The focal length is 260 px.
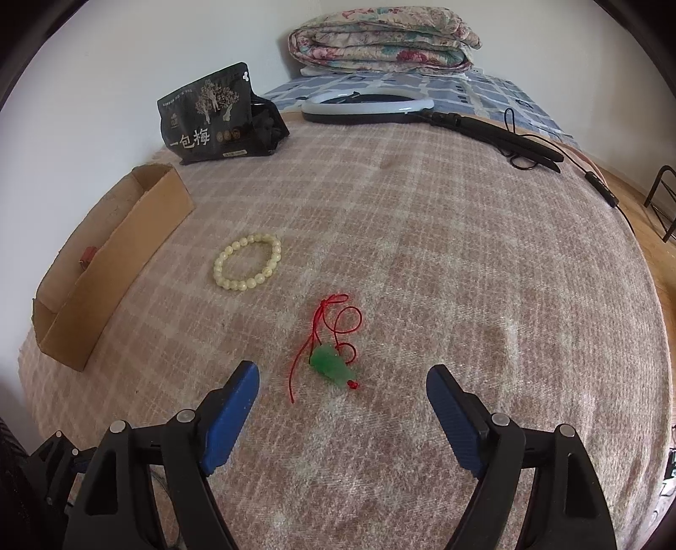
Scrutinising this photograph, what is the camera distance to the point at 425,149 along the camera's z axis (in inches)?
10.90

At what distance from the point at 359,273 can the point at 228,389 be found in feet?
0.397

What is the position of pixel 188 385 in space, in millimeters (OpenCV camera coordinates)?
(-106, 64, 152)

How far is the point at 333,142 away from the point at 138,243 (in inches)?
10.84

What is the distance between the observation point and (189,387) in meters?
0.151

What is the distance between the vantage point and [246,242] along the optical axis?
0.713ft

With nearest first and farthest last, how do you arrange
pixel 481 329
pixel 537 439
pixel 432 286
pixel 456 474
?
pixel 537 439
pixel 456 474
pixel 481 329
pixel 432 286

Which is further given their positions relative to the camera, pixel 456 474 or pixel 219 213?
pixel 219 213

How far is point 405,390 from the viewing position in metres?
0.135

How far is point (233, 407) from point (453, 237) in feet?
0.617

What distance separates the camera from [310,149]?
1.012ft

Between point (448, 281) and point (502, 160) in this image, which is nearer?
point (448, 281)

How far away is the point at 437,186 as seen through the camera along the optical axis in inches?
9.16

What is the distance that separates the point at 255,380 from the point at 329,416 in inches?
1.96

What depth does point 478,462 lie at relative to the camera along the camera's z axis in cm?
5.0

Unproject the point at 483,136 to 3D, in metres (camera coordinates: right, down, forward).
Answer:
(0.207, -0.228, 0.283)

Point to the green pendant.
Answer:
(332, 364)

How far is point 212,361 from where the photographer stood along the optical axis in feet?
0.526
